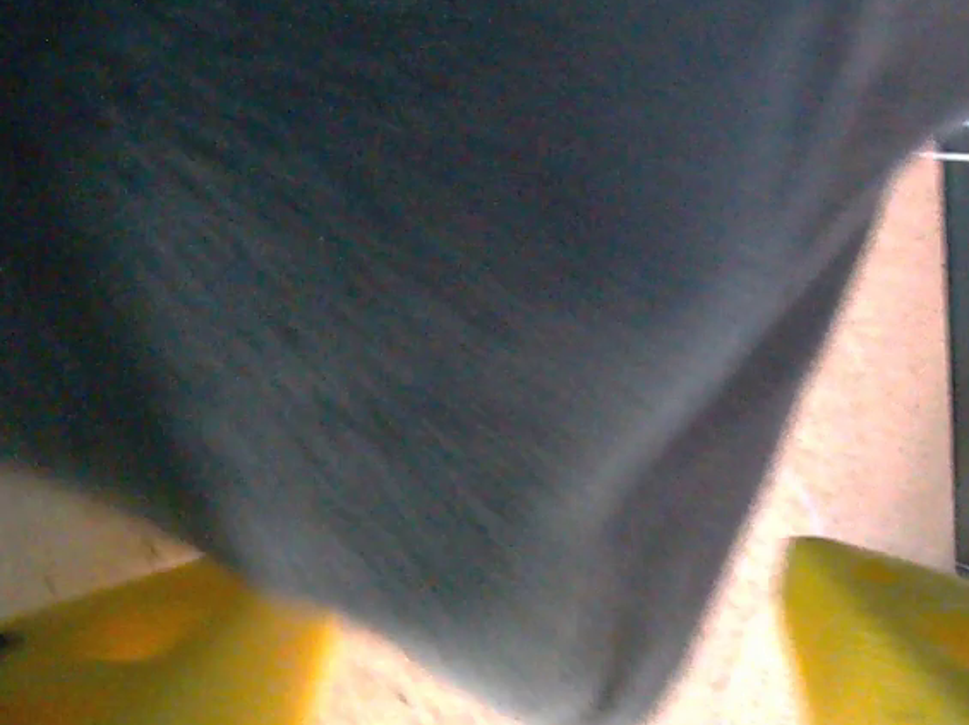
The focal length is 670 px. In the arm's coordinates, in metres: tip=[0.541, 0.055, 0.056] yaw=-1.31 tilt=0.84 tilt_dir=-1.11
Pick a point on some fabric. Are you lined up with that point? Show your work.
Fabric: pixel (264, 275)
Going straight down, the gripper lands at: (401, 473)
Gap right in the image ≈ -0.021 m
Gap up in the image ≈ 0.041 m
Image right, in the arm's axes = (cos(yaw), sin(yaw)) = (cos(-1.31), sin(-1.31)) = (0.258, -0.966)
Image up, in the arm's axes = (-sin(yaw), cos(yaw)) = (0.966, 0.258)
Move = gap right * image right + gap up * image up = -0.021 * (0.258, -0.966) + 0.041 * (0.966, 0.258) = (0.034, 0.031) m
Goal = tip + move = (0.541, 0.055) + (0.034, 0.031) = (0.575, 0.086) m
Length of the move = sqrt(0.034^2 + 0.031^2) = 0.046 m
Lined up (within 0.02 m)? 0.046 >= 0.02, so no
